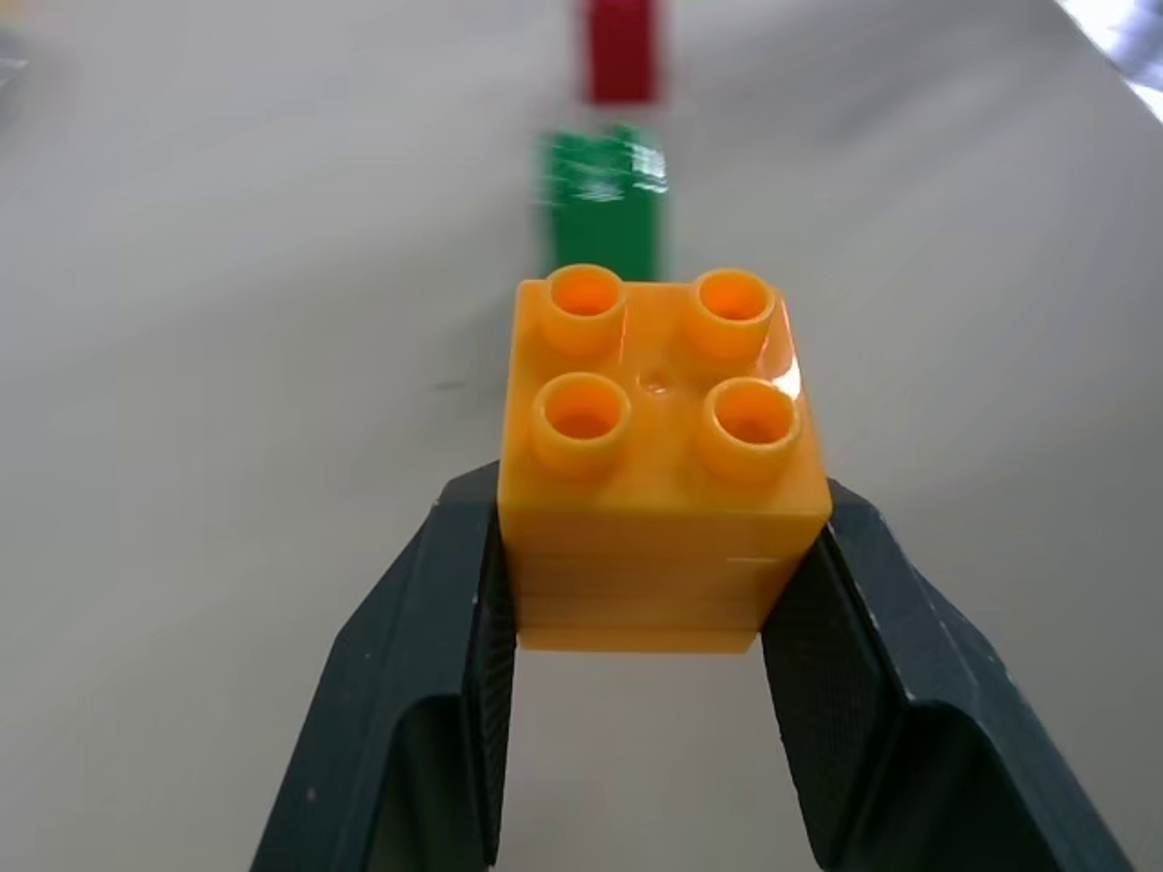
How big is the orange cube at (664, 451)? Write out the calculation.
Real size ≈ 4.5 cm
Endpoints: (664, 284), (664, 649)
Size in pixels = 649 − 284 = 365 px
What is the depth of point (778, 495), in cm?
7.2
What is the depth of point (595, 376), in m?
0.074
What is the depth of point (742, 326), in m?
0.078
